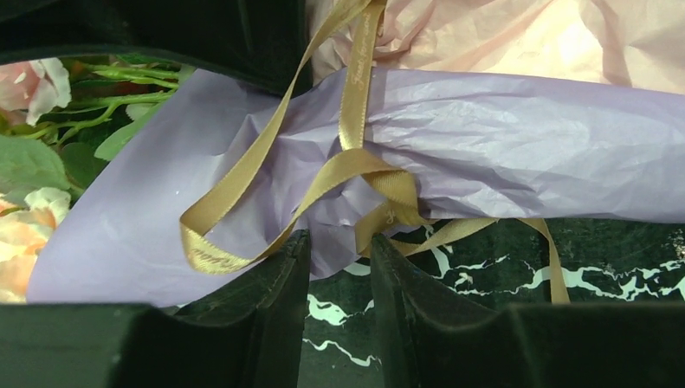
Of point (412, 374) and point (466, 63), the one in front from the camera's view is point (412, 374).
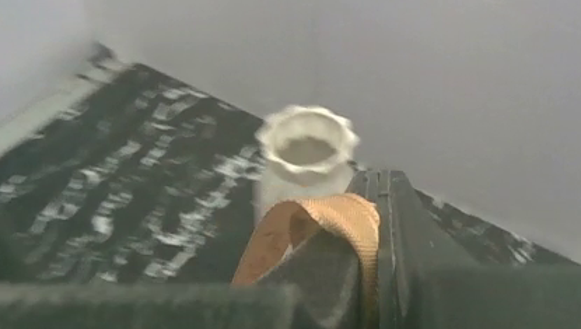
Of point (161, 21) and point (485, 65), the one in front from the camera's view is point (485, 65).
